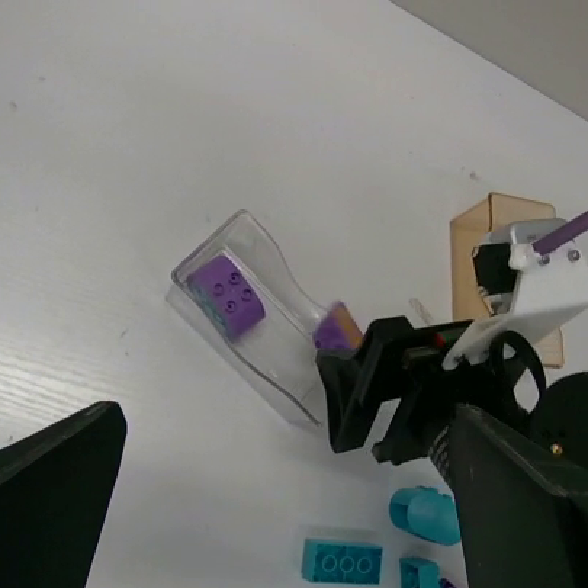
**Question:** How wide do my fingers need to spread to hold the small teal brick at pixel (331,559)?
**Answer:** The small teal brick at pixel (331,559): about 3.3 centimeters.

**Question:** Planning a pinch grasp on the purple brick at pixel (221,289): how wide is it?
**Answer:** It's about 4.1 centimeters across.

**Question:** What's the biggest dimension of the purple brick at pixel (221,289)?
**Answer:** About 6.1 centimeters.

